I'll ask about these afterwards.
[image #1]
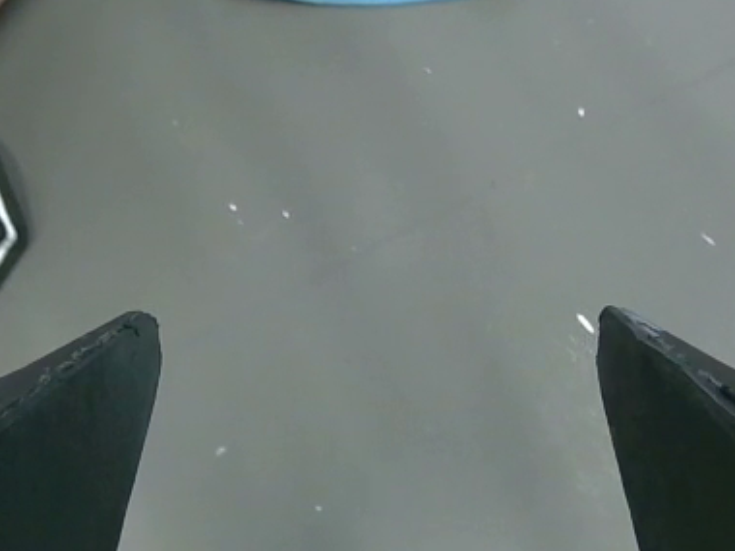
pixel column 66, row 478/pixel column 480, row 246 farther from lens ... pixel column 480, row 246
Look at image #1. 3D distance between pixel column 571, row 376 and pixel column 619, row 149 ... 96 millimetres
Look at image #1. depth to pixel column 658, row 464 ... 117 millimetres
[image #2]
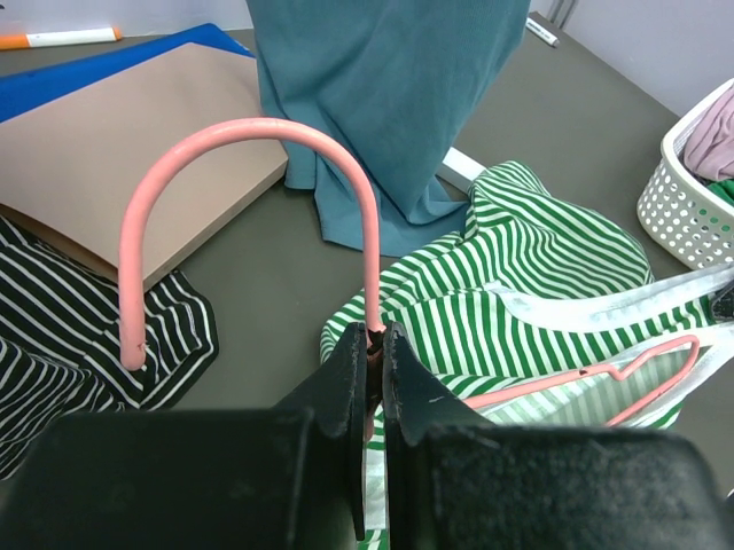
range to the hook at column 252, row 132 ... 86 millimetres
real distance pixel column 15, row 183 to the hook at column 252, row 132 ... 348 millimetres
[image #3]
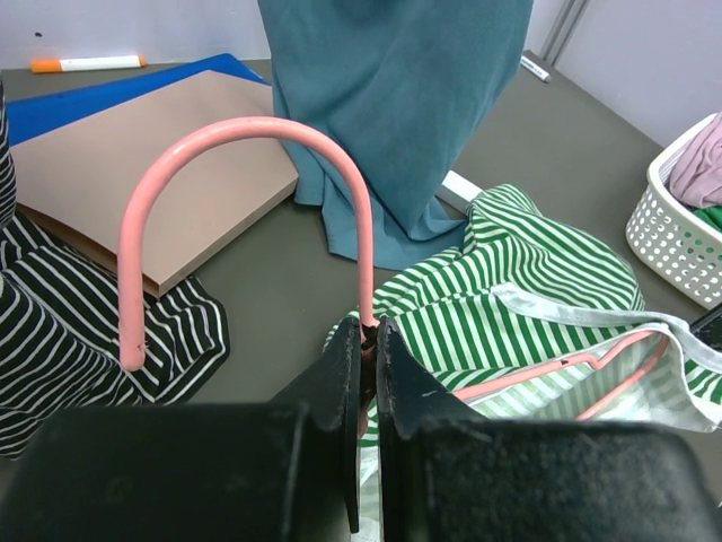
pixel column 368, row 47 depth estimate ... 374 millimetres
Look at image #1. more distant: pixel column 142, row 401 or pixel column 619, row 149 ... pixel column 619, row 149
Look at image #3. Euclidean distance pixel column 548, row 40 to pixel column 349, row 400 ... 986 millimetres
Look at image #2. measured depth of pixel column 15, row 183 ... 331 millimetres
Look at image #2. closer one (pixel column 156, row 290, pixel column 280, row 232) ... pixel column 156, row 290
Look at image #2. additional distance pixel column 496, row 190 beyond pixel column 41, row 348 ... 120 millimetres
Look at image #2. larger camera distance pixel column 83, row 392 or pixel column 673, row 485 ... pixel column 83, row 392
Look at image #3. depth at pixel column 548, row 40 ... 861 millimetres
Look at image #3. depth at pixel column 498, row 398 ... 259 millimetres
